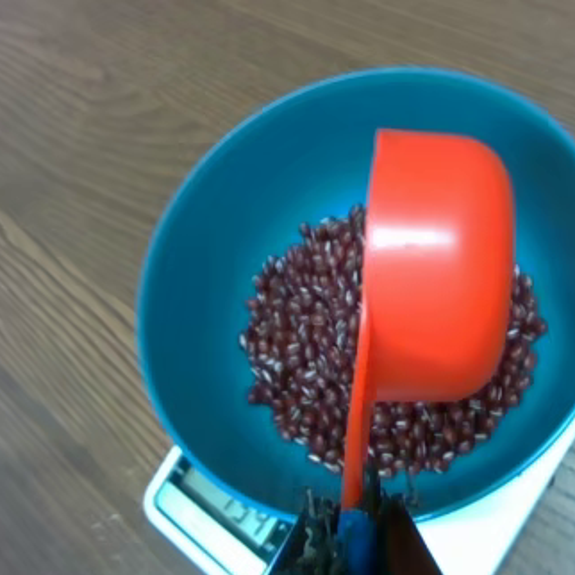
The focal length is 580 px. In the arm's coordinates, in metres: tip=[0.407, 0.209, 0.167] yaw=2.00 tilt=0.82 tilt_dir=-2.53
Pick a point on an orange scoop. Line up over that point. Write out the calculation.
Orange scoop: at (441, 211)
Going straight down, the gripper lands at: (445, 539)
Gap right in the picture ~ 0.014 m
Gap up in the picture ~ 0.057 m
Picture right, in the arm's axes = (cos(yaw), sin(yaw)) = (cos(2.00), sin(2.00)) = (-0.416, 0.909)
Picture up, in the arm's axes = (-sin(yaw), cos(yaw)) = (-0.909, -0.416)
Move = gap right * picture right + gap up * picture up = 0.014 * (-0.416, 0.909) + 0.057 * (-0.909, -0.416) = (-0.058, -0.011) m
Goal = tip + move = (0.407, 0.209) + (-0.058, -0.011) = (0.349, 0.198) m
Distance to move = sqrt((-0.058)**2 + (-0.011)**2) = 0.059 m
Lined up to begin with (within 0.02 m)? 0.059 >= 0.02, so no
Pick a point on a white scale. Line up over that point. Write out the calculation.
White scale: at (227, 536)
Going straight down, the gripper lands at: (445, 539)
Gap right in the picture ~ -0.098 m
Gap up in the picture ~ 0.001 m
Picture right, in the arm's axes = (cos(yaw), sin(yaw)) = (cos(2.00), sin(2.00)) = (-0.416, 0.909)
Picture up, in the arm's axes = (-sin(yaw), cos(yaw)) = (-0.909, -0.416)
Move = gap right * picture right + gap up * picture up = -0.098 * (-0.416, 0.909) + 0.001 * (-0.909, -0.416) = (0.040, -0.089) m
Goal = tip + move = (0.407, 0.209) + (0.040, -0.089) = (0.447, 0.120) m
Distance to move = sqrt(0.040**2 + (-0.089)**2) = 0.098 m
Lined up to begin with (within 0.02 m)? 0.098 >= 0.02, so no
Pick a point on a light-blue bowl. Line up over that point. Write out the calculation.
Light-blue bowl: at (279, 177)
Going straight down, the gripper lands at: (445, 539)
Gap right in the picture ~ -0.061 m
Gap up in the picture ~ 0.147 m
Picture right, in the arm's axes = (cos(yaw), sin(yaw)) = (cos(2.00), sin(2.00)) = (-0.416, 0.909)
Picture up, in the arm's axes = (-sin(yaw), cos(yaw)) = (-0.909, -0.416)
Move = gap right * picture right + gap up * picture up = -0.061 * (-0.416, 0.909) + 0.147 * (-0.909, -0.416) = (-0.108, -0.117) m
Goal = tip + move = (0.407, 0.209) + (-0.108, -0.117) = (0.299, 0.092) m
Distance to move = sqrt((-0.108)**2 + (-0.117)**2) = 0.159 m
Lined up to begin with (within 0.02 m)? 0.159 >= 0.02, so no
